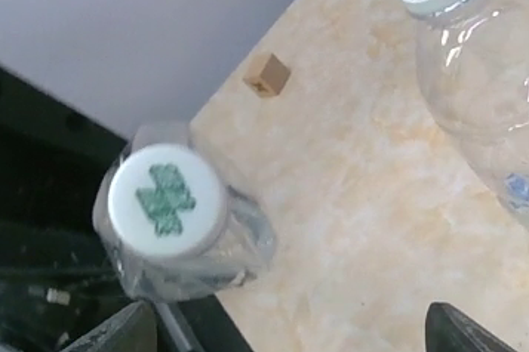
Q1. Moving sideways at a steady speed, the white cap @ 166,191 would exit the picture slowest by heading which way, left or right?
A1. right

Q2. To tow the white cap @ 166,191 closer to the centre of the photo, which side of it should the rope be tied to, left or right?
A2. right

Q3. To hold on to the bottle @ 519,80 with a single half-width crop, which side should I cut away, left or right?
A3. left

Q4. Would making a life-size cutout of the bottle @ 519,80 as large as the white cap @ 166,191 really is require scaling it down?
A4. yes

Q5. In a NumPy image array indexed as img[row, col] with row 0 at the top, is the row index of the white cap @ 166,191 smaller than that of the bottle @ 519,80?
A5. no

